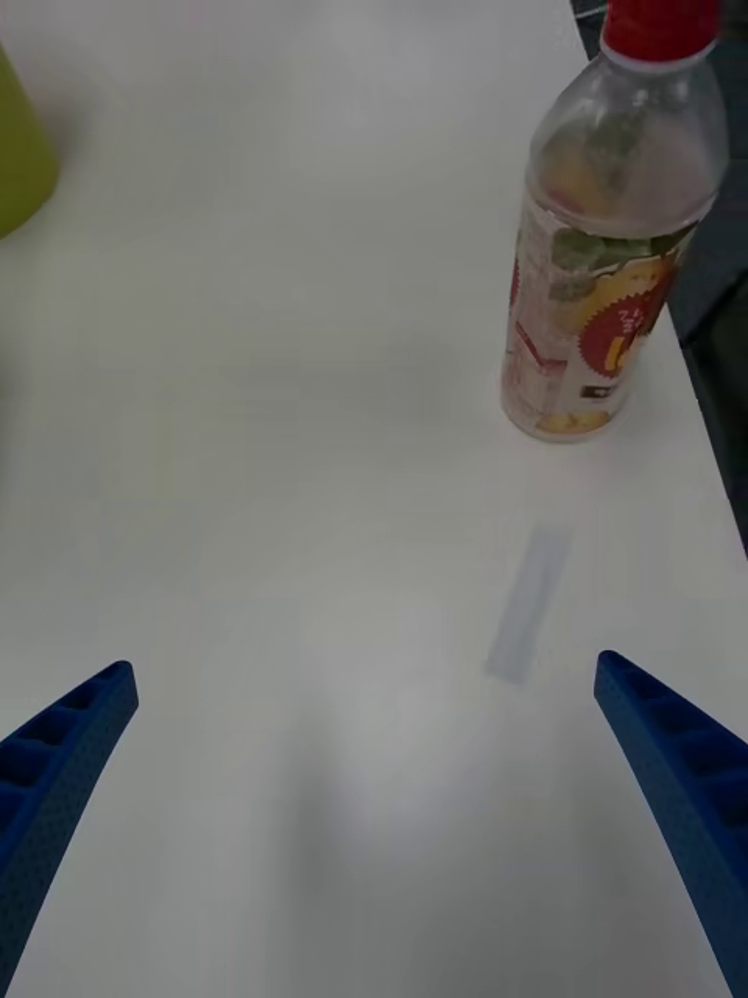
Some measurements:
Length of the faint pale strip (longest side) (meters)? No need to be exact. Number only.
Answer: 0.08
How wide does the hand have to open to take the faint pale strip (meters)? No need to be exact. Number only.
Answer: 0.02
Which of the plastic bottle or the faint pale strip is the shorter distance from the camera?
Answer: plastic bottle
